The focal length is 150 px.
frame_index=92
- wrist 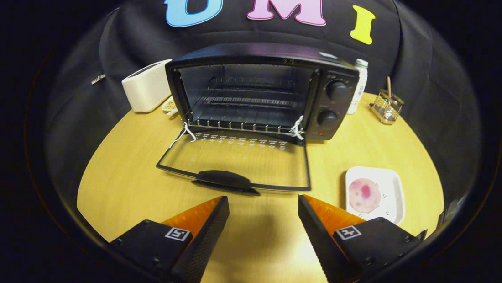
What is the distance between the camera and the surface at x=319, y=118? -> 25.4cm from the camera.
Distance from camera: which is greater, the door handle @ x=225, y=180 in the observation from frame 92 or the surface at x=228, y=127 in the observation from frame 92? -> Looks like the surface at x=228, y=127 in the observation from frame 92.
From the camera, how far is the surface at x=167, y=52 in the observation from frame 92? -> Approximately 51.0cm.
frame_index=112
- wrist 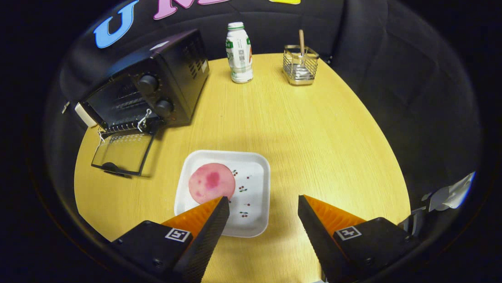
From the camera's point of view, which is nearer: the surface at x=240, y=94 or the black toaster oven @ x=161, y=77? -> That's the black toaster oven @ x=161, y=77.
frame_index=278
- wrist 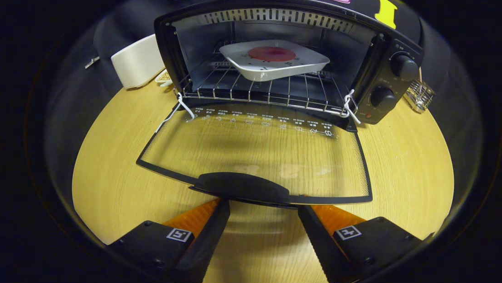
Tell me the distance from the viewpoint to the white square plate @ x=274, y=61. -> 18.0cm.
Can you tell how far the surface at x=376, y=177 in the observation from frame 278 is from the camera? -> It's roughly 15.5cm from the lens.
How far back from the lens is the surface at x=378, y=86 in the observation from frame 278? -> Maybe 12.6cm.
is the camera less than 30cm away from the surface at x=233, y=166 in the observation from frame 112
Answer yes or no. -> yes
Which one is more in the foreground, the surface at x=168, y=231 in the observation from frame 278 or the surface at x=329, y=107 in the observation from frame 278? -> The surface at x=168, y=231 in the observation from frame 278 is closer to the camera.
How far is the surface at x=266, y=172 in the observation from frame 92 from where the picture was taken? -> It's roughly 27.4cm from the lens.
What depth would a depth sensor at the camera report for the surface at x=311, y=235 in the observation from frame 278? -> Roughly 9.1cm.
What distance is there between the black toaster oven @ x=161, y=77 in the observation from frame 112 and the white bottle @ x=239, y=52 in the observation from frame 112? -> 20.9cm or so.
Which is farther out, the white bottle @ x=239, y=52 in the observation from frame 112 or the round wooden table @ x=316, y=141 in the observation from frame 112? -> That would be the white bottle.
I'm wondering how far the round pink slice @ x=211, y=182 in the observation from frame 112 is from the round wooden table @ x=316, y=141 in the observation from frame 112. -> I'd say 20.7cm.
